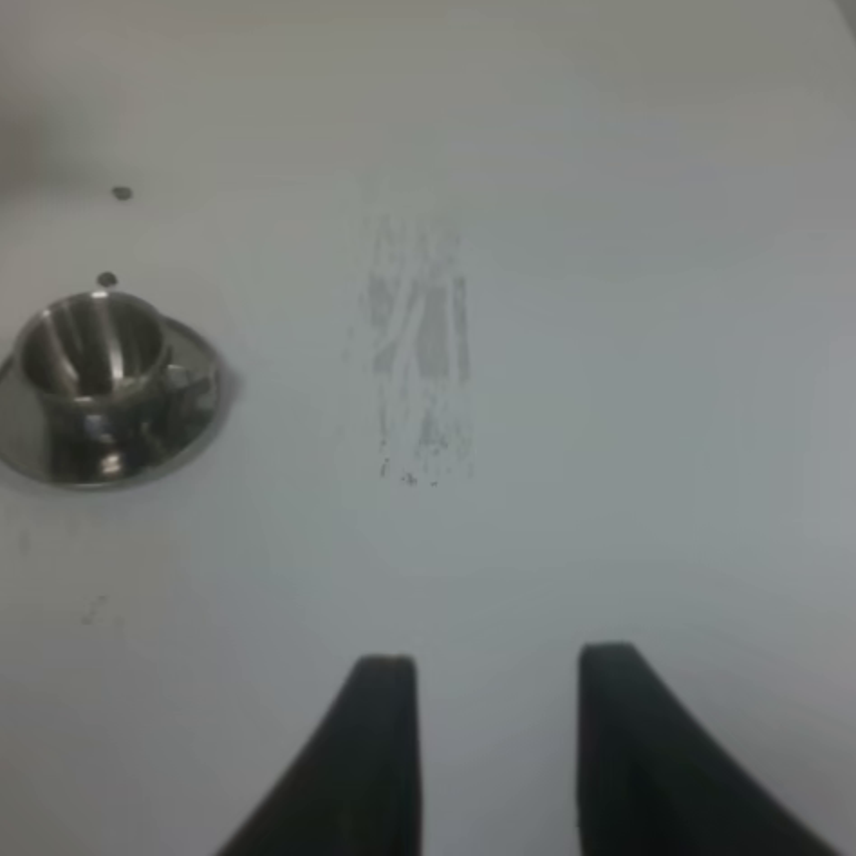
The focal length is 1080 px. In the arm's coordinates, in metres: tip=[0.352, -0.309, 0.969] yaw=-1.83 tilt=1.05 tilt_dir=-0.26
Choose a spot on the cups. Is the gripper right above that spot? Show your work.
Cups: pixel (94, 351)
Going straight down, the gripper lands: below the picture
Offset right in the picture ≈ -0.143 m
Offset up in the picture ≈ 0.244 m
Picture right, in the arm's axes = (cos(yaw), sin(yaw)) = (cos(-1.83), sin(-1.83)) = (-0.256, -0.967)
Picture up, in the arm's axes = (-sin(yaw), cos(yaw)) = (0.967, -0.256)
Move = offset right × picture right + offset up × picture up = -0.143 × (-0.256, -0.967) + 0.244 × (0.967, -0.256) = (0.273, 0.076) m
Goal = tip + move = (0.352, -0.309) + (0.273, 0.076) = (0.625, -0.233) m
Distance to move = √(0.273² + 0.076²) = 0.283 m
Lined up (within 0.02 m)? 0.283 ≥ 0.02, so no
